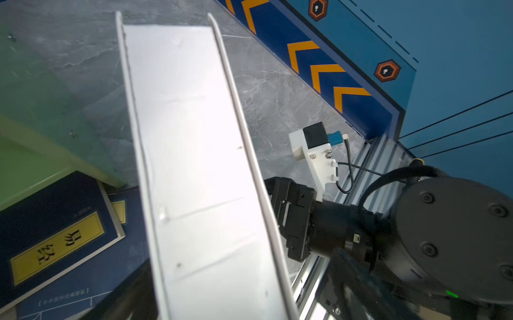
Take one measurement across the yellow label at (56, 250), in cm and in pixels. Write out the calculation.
Real size ~ 2.9 cm
Endpoints: (49, 237), (61, 258)
Size in pixels = sqrt((61 - 49)**2 + (258 - 237)**2) = 24 px
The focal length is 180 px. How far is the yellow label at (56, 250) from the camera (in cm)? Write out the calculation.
Depth = focal length * real size / size in pixels = 180 * 2.9 / 24 = 21.8 cm
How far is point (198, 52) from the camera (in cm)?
9.4
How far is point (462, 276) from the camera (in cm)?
8.6
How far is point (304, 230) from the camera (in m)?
0.164
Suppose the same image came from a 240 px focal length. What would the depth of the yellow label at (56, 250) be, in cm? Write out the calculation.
Depth = focal length * real size / size in pixels = 240 * 2.9 / 24 = 29.0 cm
